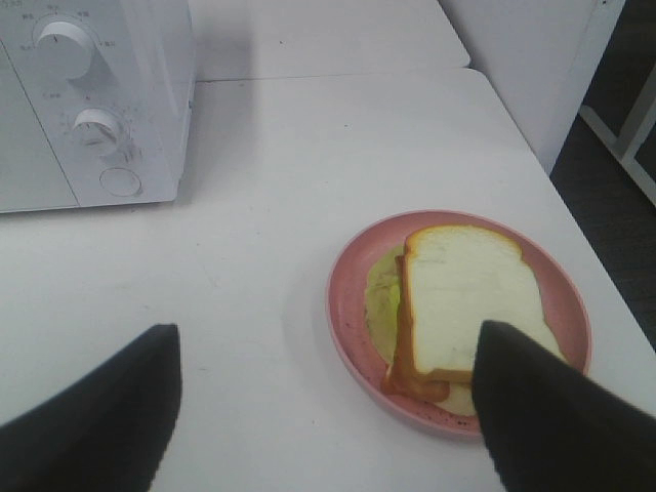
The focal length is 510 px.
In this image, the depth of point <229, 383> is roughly forty centimetres.
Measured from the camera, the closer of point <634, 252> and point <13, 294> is point <13, 294>.
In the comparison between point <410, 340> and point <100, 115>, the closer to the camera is point <410, 340>.
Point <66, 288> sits forty-six centimetres from the camera.
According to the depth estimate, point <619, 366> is forty-one centimetres from the camera.
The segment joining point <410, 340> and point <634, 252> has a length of one hundred thirty-one centimetres.
